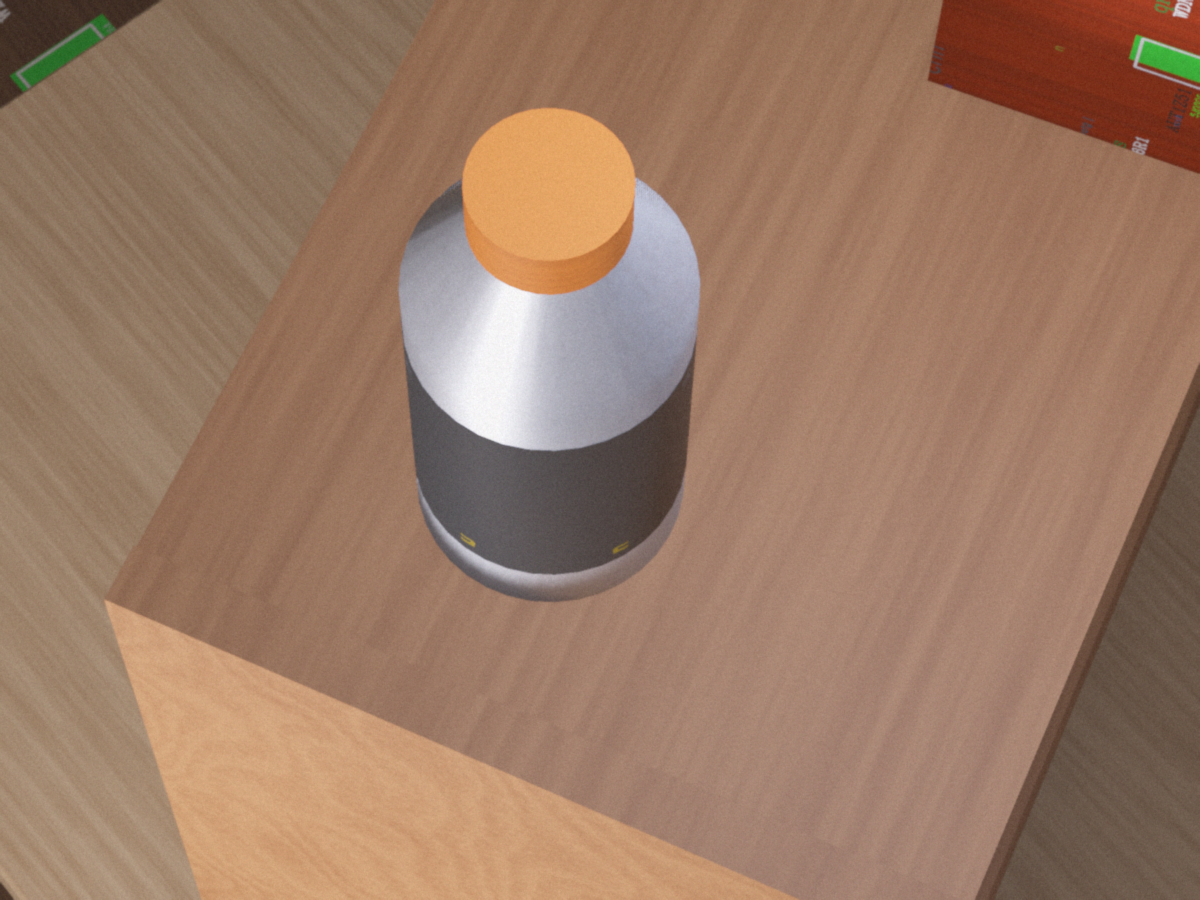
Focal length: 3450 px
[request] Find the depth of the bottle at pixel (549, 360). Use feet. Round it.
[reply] 2
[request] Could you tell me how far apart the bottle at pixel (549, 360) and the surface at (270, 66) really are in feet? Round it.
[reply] 3
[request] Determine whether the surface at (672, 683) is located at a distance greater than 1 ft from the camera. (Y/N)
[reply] Y
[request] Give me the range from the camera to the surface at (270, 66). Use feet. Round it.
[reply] 5
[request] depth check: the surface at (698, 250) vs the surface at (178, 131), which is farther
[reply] surface at (178, 131)
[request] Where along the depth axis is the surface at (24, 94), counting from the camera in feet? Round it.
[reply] 5
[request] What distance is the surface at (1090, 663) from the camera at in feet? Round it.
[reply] 4
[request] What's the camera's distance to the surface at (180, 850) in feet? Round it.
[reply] 4
